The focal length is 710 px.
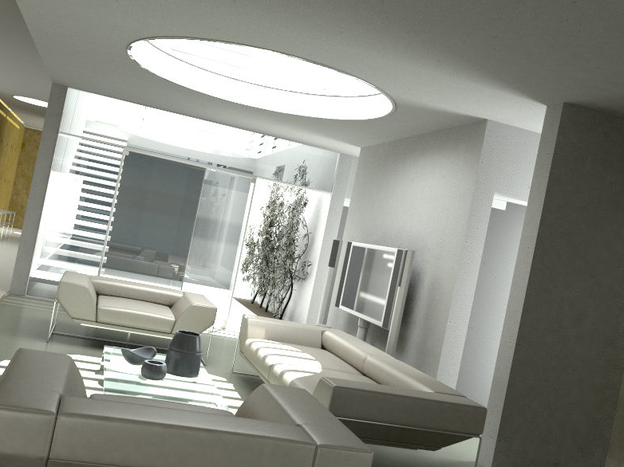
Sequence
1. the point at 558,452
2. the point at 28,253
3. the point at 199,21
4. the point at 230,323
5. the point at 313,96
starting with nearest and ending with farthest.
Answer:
the point at 199,21, the point at 558,452, the point at 313,96, the point at 28,253, the point at 230,323

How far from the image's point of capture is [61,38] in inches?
246

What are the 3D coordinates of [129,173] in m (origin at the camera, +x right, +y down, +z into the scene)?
(-2.36, -0.78, 9.11)

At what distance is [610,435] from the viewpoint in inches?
211

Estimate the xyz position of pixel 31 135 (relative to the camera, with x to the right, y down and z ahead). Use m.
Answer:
(-9.11, -3.20, 22.82)

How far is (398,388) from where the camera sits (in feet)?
14.2

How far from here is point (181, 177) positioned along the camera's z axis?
30.5 ft

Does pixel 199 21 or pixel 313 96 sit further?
pixel 313 96

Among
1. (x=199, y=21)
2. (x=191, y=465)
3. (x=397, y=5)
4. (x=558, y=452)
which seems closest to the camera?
(x=191, y=465)

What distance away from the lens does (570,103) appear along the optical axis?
5142 millimetres

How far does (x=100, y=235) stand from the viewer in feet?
29.8

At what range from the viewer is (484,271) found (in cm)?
637

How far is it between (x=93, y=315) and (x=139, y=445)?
162 inches

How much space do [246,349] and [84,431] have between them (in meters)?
3.68

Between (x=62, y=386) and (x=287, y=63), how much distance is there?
449 centimetres

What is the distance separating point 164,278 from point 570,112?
19.1ft

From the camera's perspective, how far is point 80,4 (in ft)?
16.5

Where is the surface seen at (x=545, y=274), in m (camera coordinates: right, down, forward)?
(1.68, 0.30, 5.14)

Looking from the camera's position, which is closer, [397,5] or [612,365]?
[397,5]

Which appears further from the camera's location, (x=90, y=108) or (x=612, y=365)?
(x=90, y=108)

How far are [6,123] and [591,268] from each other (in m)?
17.5

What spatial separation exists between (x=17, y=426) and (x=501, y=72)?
3.64 meters

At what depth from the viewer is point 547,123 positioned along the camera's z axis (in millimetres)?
5259
